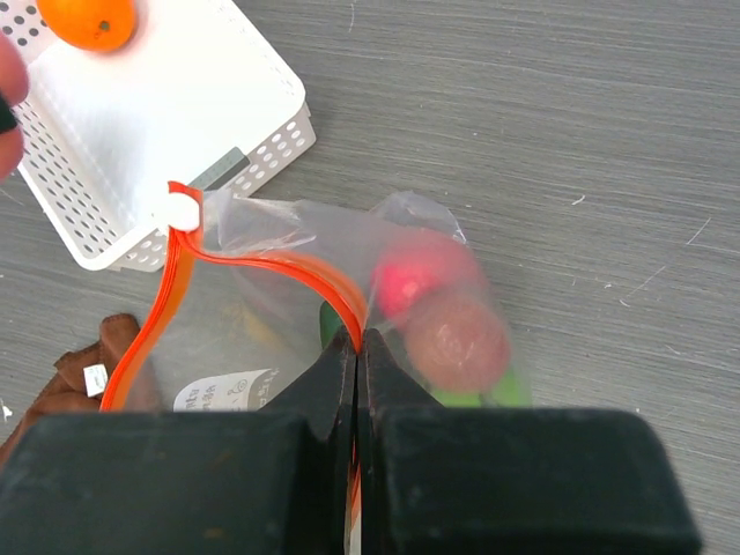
Out of the spot at pixel (389,63) and the spot at pixel (305,408), which one is the farther away? spot at pixel (389,63)
How far from the camera would you say the spot at pixel (541,141) is? I need it in inches. Digits only. 15.0
Work out how far the spot at pixel (541,141) is from the spot at pixel (93,401). I need it in inches. Digits only. 17.0
Camera distance of the spot at pixel (224,90)? I need it in inches. Digits only. 16.7
Could you tell me how far apart the spot at pixel (389,63) and the spot at pixel (491,37) really are? I need it in inches. Digits only. 3.7
distance from the spot at pixel (711,32) to the spot at pixel (305,408)? I need it in inches. Digits only. 18.8
How far does the spot at pixel (491,37) lie from the point of view of this shot? I need it in inches. Digits only. 15.7
depth of the spot at pixel (93,401)
I need it in inches. Digits only. 14.7
